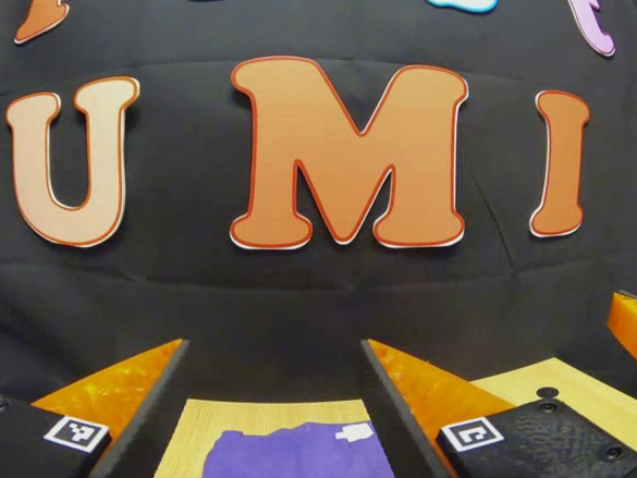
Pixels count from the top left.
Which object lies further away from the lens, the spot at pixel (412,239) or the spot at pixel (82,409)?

spot at pixel (412,239)

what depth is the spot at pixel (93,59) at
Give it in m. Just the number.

0.414

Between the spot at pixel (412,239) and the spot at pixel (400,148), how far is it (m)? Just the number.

0.154

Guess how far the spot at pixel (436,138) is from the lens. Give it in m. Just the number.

0.483

